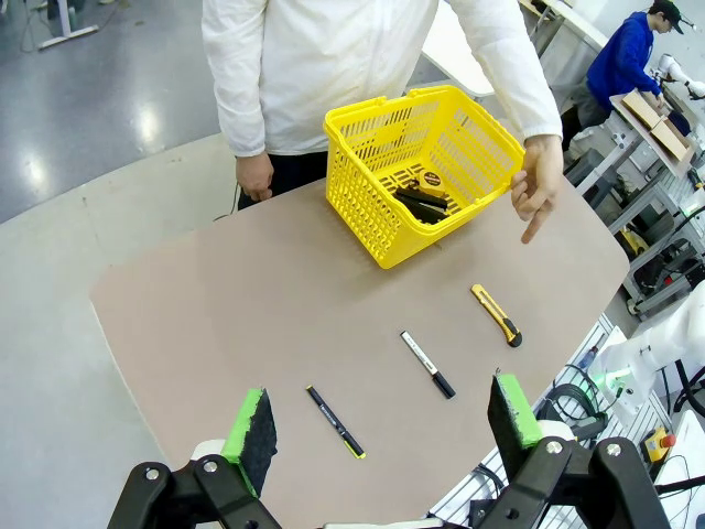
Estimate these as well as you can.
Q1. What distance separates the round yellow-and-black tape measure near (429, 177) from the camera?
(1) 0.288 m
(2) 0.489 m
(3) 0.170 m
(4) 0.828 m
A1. 4

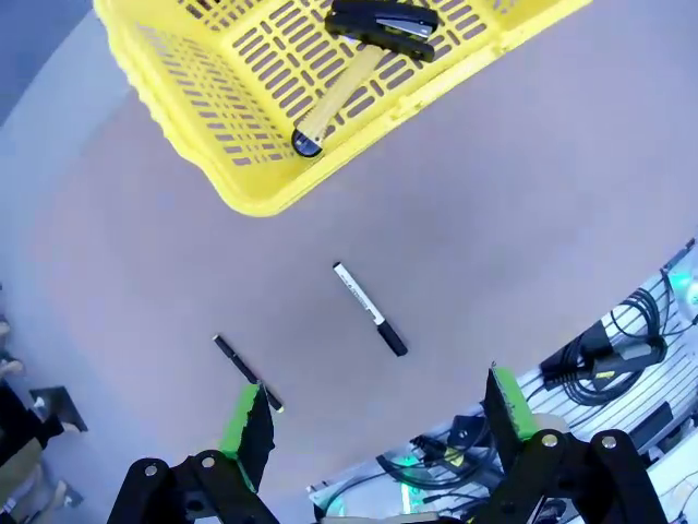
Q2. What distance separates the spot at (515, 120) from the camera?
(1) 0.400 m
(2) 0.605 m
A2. 1

